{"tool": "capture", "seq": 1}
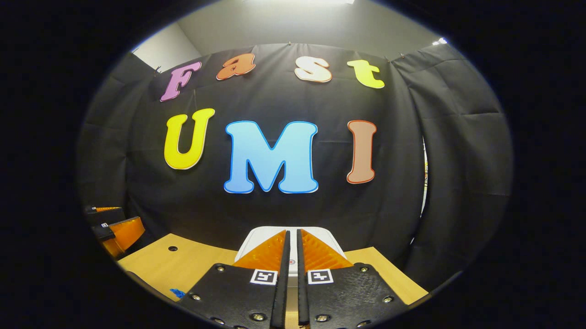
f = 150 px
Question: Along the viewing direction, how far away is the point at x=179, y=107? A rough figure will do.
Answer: roughly 0.48 metres

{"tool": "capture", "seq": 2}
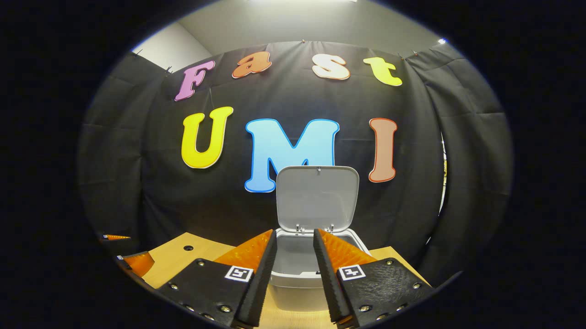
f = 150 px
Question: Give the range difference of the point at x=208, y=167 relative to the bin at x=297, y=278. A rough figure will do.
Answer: roughly 0.33 metres

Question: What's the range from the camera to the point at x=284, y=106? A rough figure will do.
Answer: roughly 0.50 metres

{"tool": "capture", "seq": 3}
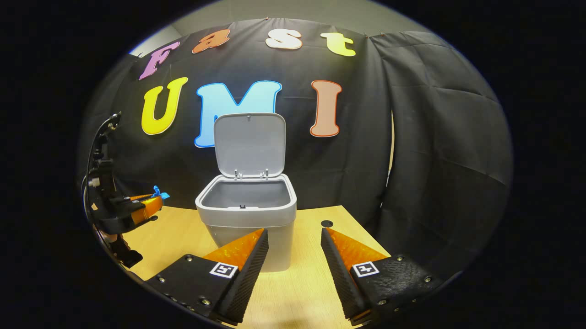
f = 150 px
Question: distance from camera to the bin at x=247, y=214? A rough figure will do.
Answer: roughly 0.23 metres

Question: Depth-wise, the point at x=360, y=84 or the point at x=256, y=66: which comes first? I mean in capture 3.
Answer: the point at x=256, y=66

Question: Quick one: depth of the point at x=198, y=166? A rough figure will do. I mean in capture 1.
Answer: roughly 0.49 metres

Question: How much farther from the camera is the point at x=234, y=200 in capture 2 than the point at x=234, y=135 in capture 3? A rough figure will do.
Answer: 0.20 metres

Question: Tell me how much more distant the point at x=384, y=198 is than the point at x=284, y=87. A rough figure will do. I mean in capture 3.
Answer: roughly 0.16 metres

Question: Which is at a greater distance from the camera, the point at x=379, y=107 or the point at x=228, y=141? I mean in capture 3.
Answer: the point at x=379, y=107

